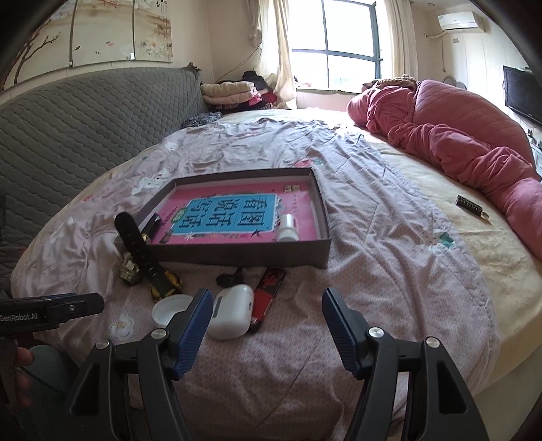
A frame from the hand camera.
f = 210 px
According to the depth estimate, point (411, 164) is 520 mm from the camera.
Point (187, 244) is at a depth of 228 mm.
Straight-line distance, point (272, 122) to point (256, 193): 748 mm.
